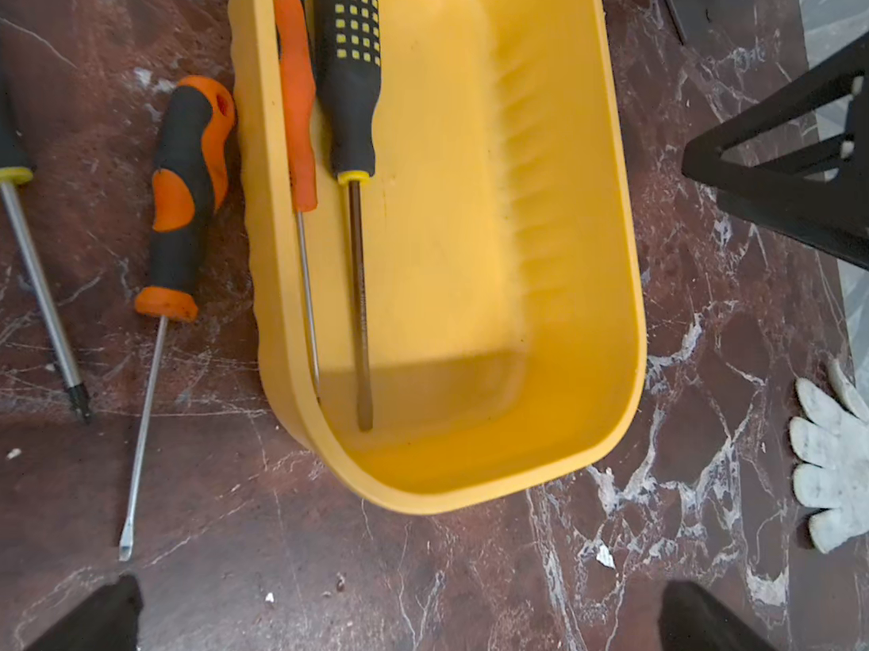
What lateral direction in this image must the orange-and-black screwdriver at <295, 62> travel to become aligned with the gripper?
right
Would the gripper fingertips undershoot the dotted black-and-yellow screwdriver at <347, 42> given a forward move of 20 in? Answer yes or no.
No
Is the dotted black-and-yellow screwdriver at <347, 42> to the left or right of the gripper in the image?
left
